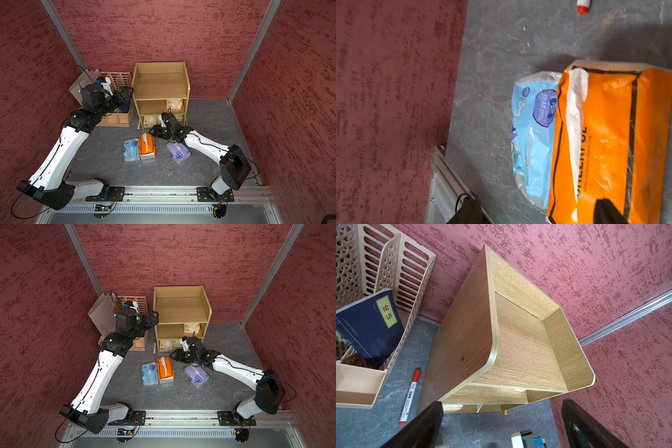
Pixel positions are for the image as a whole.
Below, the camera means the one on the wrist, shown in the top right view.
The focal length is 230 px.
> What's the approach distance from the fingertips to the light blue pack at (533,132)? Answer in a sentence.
The light blue pack at (533,132) is 6.9 inches ahead.
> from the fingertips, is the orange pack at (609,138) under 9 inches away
yes
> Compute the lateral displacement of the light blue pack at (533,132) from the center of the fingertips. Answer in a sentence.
I'd say 0.1 inches left.
